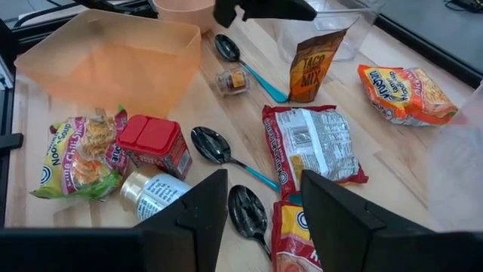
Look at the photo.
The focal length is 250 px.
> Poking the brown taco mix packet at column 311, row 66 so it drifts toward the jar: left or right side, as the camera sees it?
right
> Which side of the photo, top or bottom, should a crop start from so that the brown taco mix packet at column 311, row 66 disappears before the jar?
top
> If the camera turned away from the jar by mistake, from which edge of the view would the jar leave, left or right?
left
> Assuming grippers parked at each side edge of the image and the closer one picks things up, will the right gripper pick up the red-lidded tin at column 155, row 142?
no
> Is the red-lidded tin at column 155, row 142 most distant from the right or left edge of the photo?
right
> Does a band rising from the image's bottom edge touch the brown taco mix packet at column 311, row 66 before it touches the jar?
no
